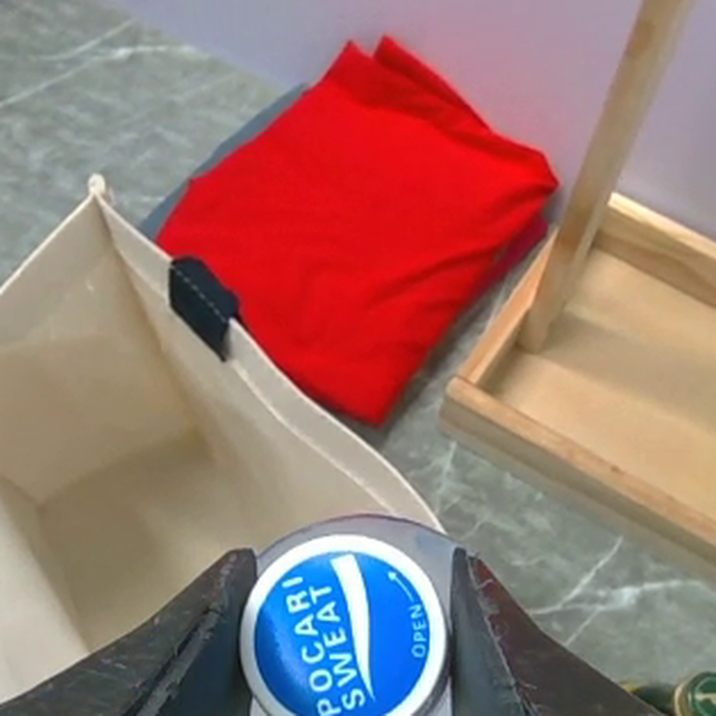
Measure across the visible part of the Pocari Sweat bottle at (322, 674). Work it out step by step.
Actual span: about 2.8 cm
Opposite edges: (246, 676), (446, 672)
Span in pixels = sqrt((446 - 246)^2 + (676 - 672)^2) = 200 px
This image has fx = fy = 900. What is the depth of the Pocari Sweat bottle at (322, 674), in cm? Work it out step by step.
Depth = focal length * actual span / span in pixels = 900 * 2.8 / 200 = 12.6 cm
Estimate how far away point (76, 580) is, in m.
0.576
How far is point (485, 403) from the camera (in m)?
0.607
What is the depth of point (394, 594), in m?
0.127
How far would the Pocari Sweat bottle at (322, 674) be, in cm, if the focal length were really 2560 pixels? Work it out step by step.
Depth = focal length * actual span / span in pixels = 2560 * 2.8 / 200 = 35.8 cm
